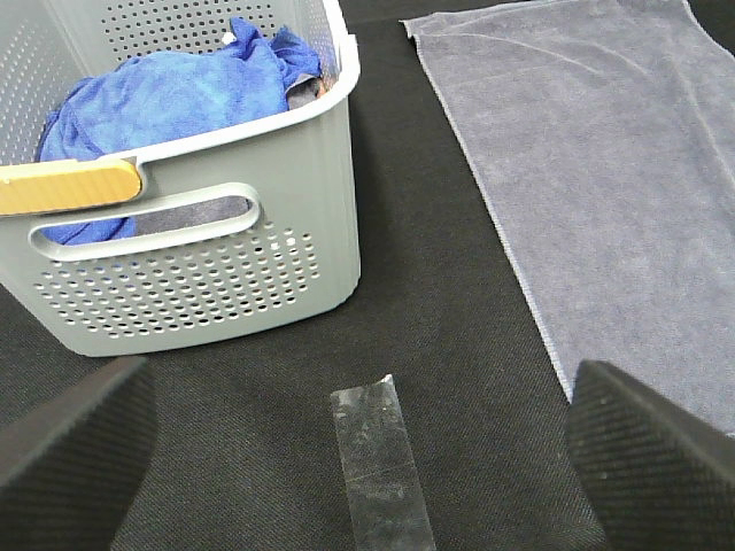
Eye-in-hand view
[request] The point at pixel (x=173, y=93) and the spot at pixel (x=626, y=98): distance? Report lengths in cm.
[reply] about 43.4cm
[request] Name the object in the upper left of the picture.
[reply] It is a light grey plastic basket with cloths inside.
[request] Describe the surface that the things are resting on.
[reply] A black fabric-like surface
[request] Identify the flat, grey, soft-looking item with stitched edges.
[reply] It is a grey cloth that looks like a towel.
